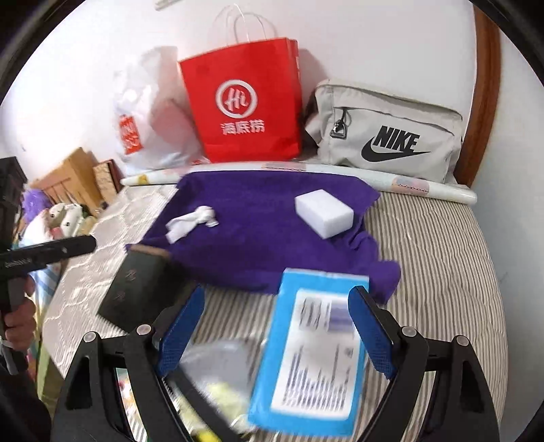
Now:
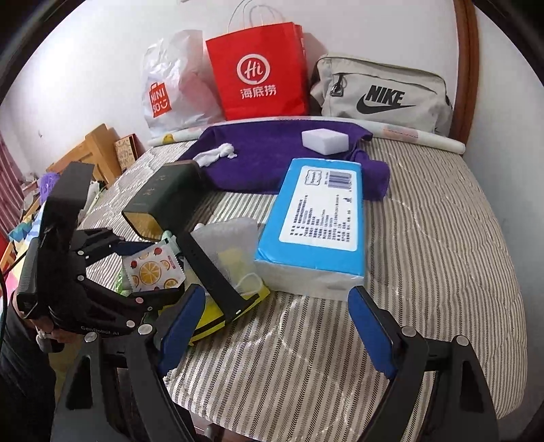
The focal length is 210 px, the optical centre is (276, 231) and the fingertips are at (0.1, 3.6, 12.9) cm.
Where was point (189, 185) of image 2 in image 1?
[165, 281]
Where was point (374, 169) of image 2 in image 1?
[384, 277]
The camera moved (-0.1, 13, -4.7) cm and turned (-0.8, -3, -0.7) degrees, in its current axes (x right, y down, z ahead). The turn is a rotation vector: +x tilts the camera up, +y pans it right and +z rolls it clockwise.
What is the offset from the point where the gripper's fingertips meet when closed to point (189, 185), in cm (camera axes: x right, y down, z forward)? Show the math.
In image 1: (165, 281)
Lens distortion: too large to triangulate
Estimated depth ≈ 28.5 cm
Right of the camera ≈ -12.7 cm
Down from the camera ≈ -6.8 cm
From the fingertips = (right, down, depth) - fingertips = (-12.7, -6.8, 28.5) - (0.1, 3.6, 12.9) = (-12.8, -10.4, 15.6) cm
Would closing now pinch that exact spot? no
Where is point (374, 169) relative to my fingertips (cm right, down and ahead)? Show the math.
In image 1: (384, 277)
Lens distortion: too large to triangulate
Estimated depth ≈ 24.5 cm
Right of the camera ≈ 12.9 cm
Down from the camera ≈ -8.1 cm
From the fingertips = (right, down, depth) - fingertips = (12.9, -8.1, 24.5) - (0.1, 3.6, 12.9) = (12.8, -11.7, 11.6) cm
Would closing now pinch that exact spot? no
